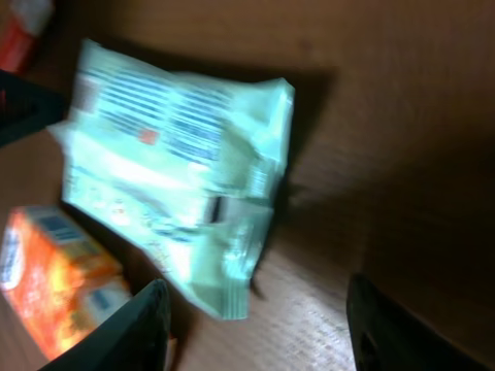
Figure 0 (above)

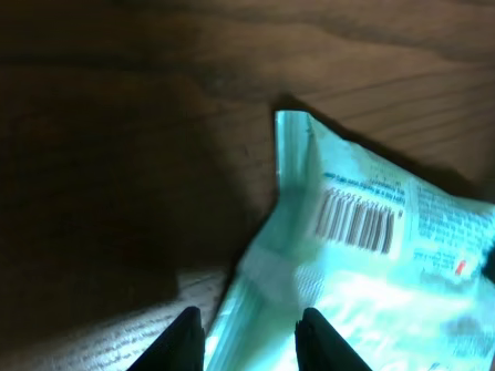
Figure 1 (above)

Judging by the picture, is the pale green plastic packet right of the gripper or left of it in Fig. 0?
left
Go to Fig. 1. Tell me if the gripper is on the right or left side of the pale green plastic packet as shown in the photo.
left
